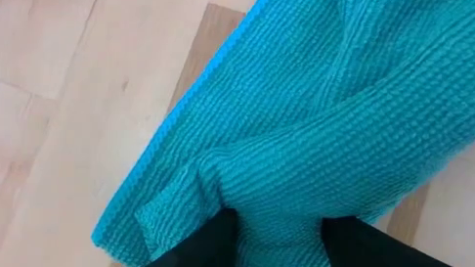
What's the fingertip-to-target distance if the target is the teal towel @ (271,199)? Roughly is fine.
2 centimetres
